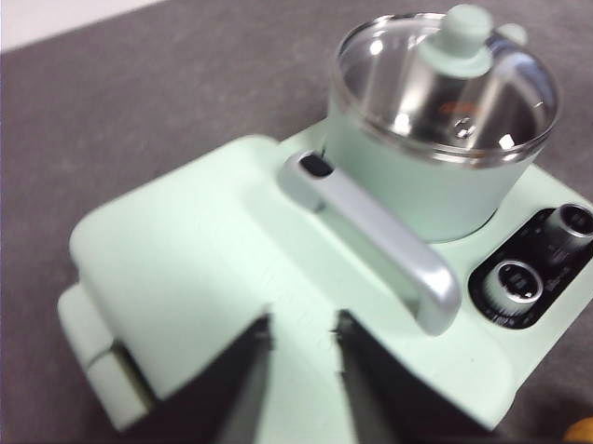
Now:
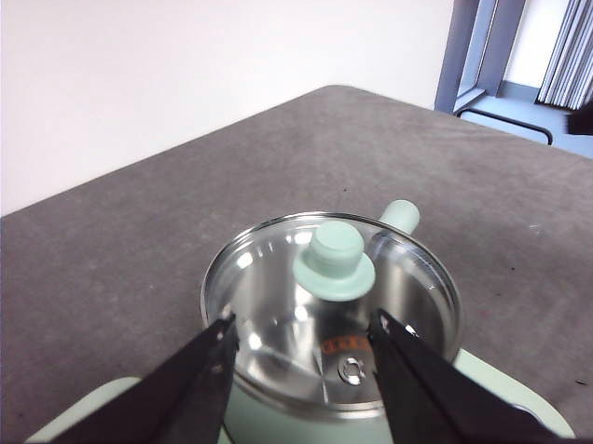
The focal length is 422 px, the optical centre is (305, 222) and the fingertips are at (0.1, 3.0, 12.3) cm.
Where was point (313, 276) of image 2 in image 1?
[437, 55]
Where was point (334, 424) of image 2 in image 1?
[435, 165]
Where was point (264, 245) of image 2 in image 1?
[391, 39]
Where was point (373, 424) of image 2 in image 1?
[459, 170]
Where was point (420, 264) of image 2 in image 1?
[520, 77]
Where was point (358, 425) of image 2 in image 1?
[449, 168]
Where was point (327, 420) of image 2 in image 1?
[433, 159]
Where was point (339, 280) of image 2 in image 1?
[460, 60]
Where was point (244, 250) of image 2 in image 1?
[377, 38]
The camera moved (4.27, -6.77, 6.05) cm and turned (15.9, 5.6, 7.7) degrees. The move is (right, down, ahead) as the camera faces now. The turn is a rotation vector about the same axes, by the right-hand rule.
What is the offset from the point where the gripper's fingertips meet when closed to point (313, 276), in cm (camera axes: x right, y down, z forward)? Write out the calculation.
In image 1: (437, 55)
Lens distortion: small
With the camera's turn undone = (437, 55) rotated by (-15.9, -5.6, -7.7) degrees = (372, 170)
Shift in y = 170 - 276 = -106 px
Pixels from centre = 170 - 222 = -52 px
Depth = (focal length * move down - pixels from centre * move ahead) / shift = (422 * (-6.77) - (-52) * 6.05) / (-106) = (-2856.94 - (-314.6)) / (-106) = -2542.34 / (-106) = 24.0 cm
Right of the camera = (x - centre x) * depth / focal length = (313 - 305) * 24.0 / 422 = 0.5 cm
Down from the camera = (y - centre y) * depth / focal length = (276 - 222) * 24.0 / 422 = 3.1 cm
Offset = (right, down, depth) - fingertips = (0.5, 3.1, 24.0) - (0.1, 3.0, 12.3) = (0.4, 0.1, 11.7) cm
Would closing now pinch that exact spot? no
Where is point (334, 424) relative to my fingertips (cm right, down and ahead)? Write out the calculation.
In image 1: (435, 165)
Lens distortion: small
With the camera's turn undone = (435, 165) rotated by (-15.9, -5.6, -7.7) degrees = (390, 269)
Shift in y = 269 - 424 = -155 px
Pixels from centre = 269 - 222 = 47 px
Depth = (focal length * move down - pixels from centre * move ahead) / shift = (422 * (-6.77) - 47 * 6.05) / (-155) = (-2856.94 - 284.35) / (-155) = -3141.29 / (-155) = 20.3 cm
Right of the camera = (x - centre x) * depth / focal length = (334 - 305) * 20.3 / 422 = 1.4 cm
Down from the camera = (y - centre y) * depth / focal length = (424 - 222) * 20.3 / 422 = 9.7 cm
Offset = (right, down, depth) - fingertips = (1.4, 9.7, 20.3) - (0.1, 3.0, 12.3) = (1.3, 6.7, 8.0) cm
Would closing now pinch that exact spot? no
